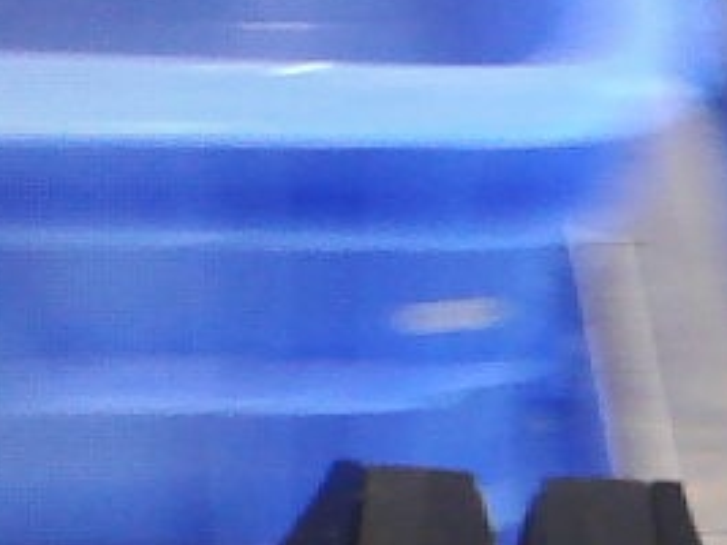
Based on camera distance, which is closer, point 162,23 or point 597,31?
point 597,31

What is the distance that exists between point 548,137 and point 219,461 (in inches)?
4.80

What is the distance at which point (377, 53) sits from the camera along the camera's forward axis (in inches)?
16.95

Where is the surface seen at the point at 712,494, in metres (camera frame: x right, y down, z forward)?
(0.090, 0.058, 0.343)

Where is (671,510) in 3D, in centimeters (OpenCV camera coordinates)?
(2.6, 2.0, 11.2)

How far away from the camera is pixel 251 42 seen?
1.421 feet

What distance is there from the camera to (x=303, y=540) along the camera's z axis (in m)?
0.11

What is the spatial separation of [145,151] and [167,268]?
32 millimetres

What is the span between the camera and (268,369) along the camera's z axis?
0.847ft

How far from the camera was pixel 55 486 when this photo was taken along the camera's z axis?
0.981 ft

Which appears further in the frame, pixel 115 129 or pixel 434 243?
pixel 434 243

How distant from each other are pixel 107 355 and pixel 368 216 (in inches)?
2.48

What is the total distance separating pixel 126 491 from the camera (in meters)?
0.30

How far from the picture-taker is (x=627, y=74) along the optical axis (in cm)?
20.3

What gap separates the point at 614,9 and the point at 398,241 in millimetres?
52

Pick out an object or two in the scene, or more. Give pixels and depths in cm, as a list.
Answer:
- big blue plastic crate [126, 222]: 21.8 cm

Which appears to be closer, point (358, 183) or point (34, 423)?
point (358, 183)

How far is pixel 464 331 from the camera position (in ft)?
0.82
